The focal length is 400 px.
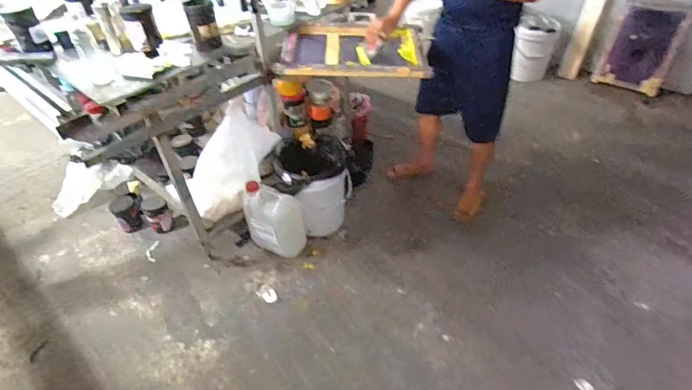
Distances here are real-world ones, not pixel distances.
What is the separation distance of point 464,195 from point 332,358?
0.918m

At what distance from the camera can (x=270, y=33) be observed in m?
1.545

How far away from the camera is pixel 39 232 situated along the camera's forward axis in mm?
1739

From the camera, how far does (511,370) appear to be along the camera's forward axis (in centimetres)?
126.0

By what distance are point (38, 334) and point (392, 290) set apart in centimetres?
128.6

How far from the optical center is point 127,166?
182.4 cm

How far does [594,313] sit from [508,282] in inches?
11.61

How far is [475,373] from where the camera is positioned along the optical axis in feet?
4.162

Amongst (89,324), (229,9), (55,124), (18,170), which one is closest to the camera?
(55,124)

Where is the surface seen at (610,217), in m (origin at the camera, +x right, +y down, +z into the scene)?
(1.219, 0.103, 1.851)

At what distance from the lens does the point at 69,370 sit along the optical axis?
1.326 metres

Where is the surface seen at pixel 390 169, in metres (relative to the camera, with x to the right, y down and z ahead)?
(0.218, -0.127, 1.967)

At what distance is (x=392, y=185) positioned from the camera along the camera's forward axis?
194.7 cm

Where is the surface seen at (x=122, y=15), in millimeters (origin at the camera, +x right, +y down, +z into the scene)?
(-722, -579, 1294)

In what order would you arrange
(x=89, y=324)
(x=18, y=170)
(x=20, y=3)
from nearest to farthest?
(x=89, y=324) < (x=20, y=3) < (x=18, y=170)

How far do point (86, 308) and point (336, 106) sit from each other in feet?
4.190

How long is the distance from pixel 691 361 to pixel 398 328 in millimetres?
892

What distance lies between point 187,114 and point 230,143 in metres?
0.584

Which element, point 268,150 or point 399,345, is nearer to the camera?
point 399,345

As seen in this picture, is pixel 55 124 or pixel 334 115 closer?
pixel 55 124

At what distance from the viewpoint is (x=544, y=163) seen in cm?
221.6

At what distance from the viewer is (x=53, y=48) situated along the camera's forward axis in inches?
54.64
